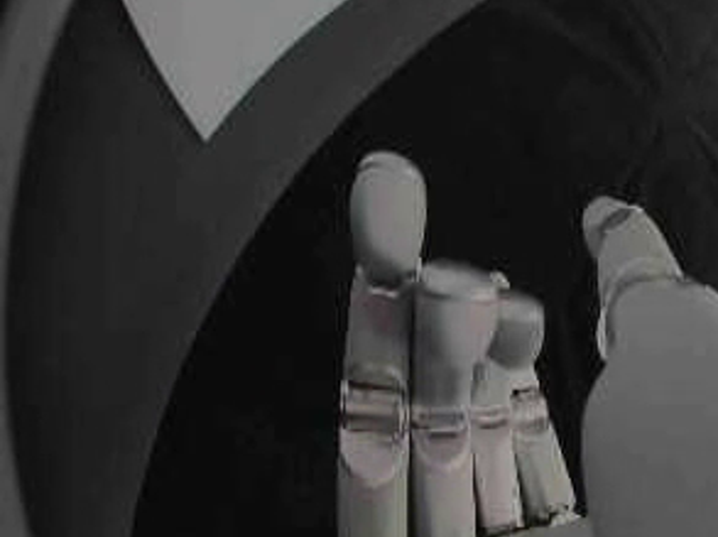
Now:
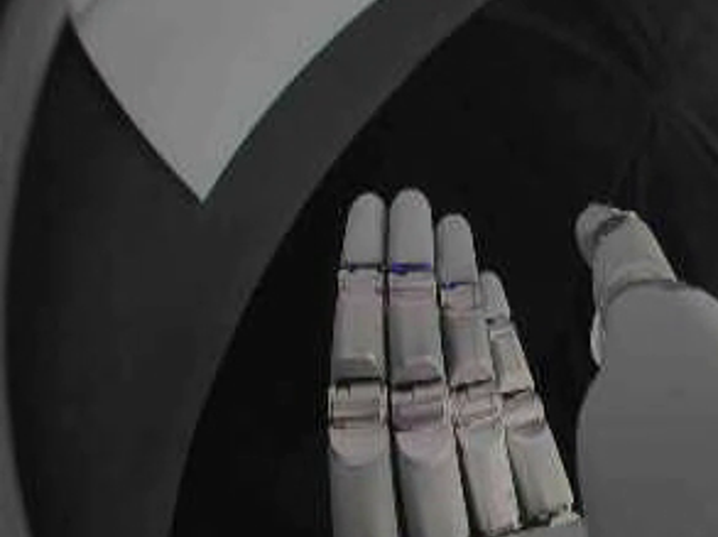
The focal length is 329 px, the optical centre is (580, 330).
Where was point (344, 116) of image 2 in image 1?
[350, 79]
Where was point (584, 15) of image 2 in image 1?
[597, 18]
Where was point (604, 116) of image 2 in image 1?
[611, 117]
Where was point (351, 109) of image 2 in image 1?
[358, 73]
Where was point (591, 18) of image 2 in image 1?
[605, 21]
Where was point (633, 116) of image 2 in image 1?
[640, 121]
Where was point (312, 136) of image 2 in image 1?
[317, 92]
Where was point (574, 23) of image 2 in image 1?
[587, 24]
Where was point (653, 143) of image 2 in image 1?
[658, 149]
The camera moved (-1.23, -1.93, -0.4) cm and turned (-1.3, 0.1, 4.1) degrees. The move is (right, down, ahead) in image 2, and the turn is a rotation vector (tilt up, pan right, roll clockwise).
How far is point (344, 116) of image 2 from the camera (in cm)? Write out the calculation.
Same point in image 1: (350, 79)
Lens distortion: too large to triangulate
Depth ≈ 20.3 cm
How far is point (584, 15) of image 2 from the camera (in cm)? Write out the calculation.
Same point in image 1: (597, 18)
Lens distortion: too large to triangulate
Depth ≈ 69.6 cm
